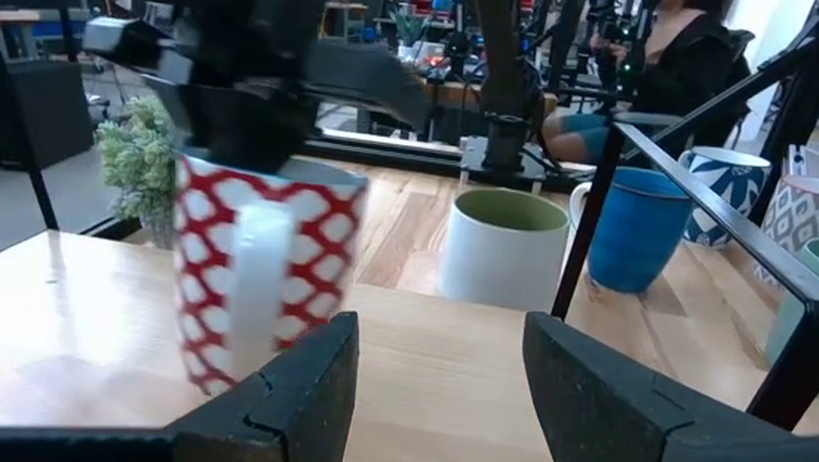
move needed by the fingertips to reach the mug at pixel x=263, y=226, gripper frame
Left: 58 millimetres, up: 7 millimetres, forward: 60 millimetres.
